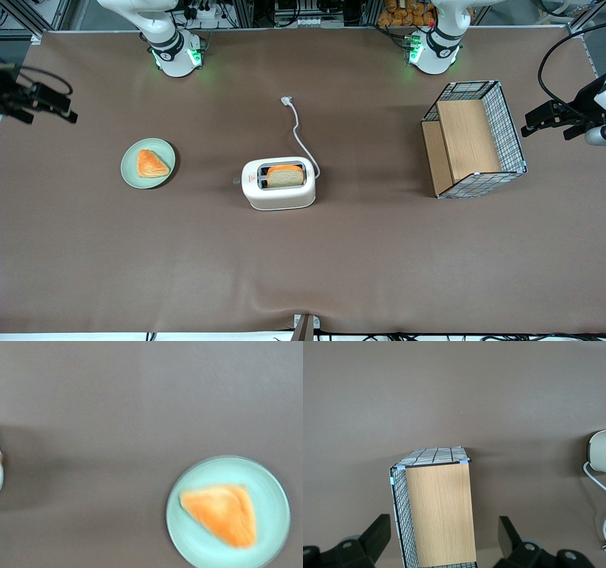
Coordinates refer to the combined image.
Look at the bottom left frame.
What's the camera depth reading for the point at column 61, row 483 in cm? Approx. 68.4 cm
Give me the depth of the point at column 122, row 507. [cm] Approx. 68.1 cm
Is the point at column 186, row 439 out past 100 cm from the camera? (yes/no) No
